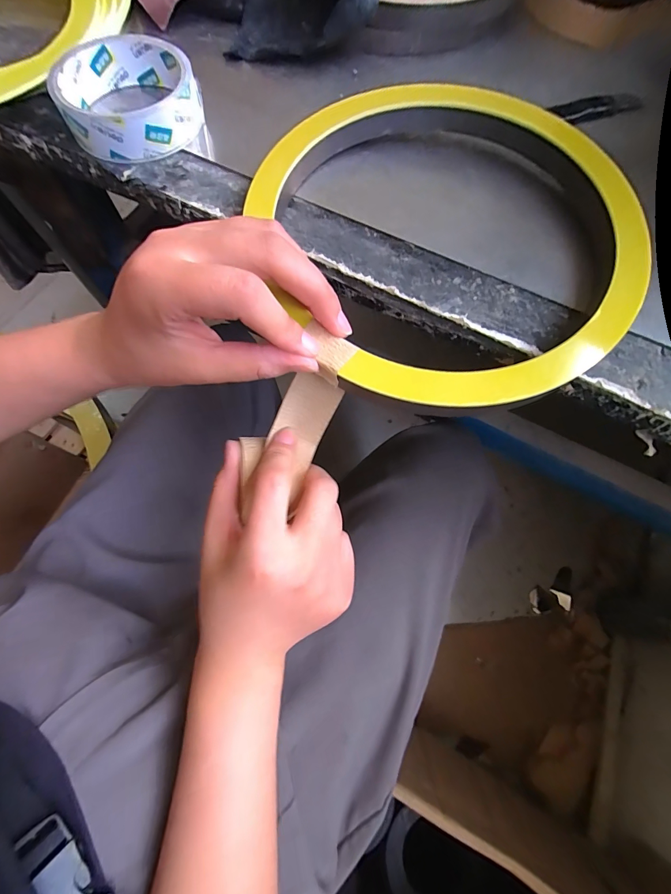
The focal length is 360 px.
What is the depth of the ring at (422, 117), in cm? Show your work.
Edge pixels: (242, 214), (645, 214)
True span ≈ 23.5 cm
Span in the image = 645 − 242 = 403 px
Distance = focal length × true span / span in the image = 360 × 23.5 / 403 = 21.0 cm
